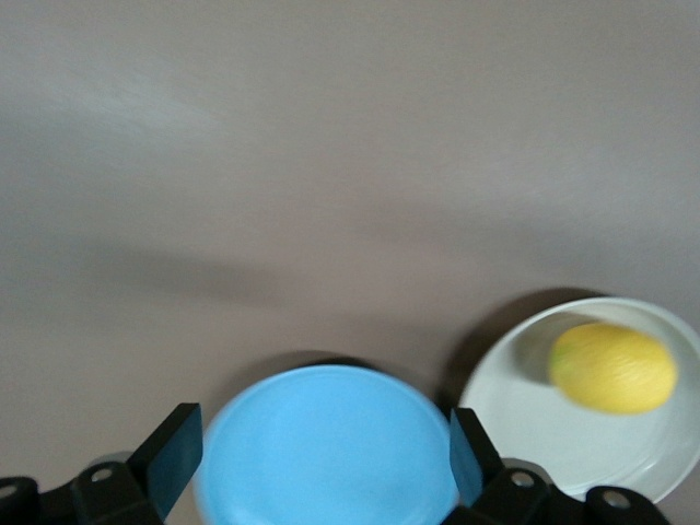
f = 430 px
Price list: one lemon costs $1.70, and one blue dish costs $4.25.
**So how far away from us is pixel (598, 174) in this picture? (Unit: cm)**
30 centimetres

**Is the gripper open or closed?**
It is open.

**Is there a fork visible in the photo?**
No, there is not.

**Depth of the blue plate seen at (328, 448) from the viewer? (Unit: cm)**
33 centimetres

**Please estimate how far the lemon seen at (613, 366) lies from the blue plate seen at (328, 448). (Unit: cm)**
21 centimetres

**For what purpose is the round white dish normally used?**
Holding or serving food.

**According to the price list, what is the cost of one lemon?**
One lemon costs $1.70.

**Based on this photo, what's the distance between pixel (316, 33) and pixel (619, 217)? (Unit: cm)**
25 centimetres

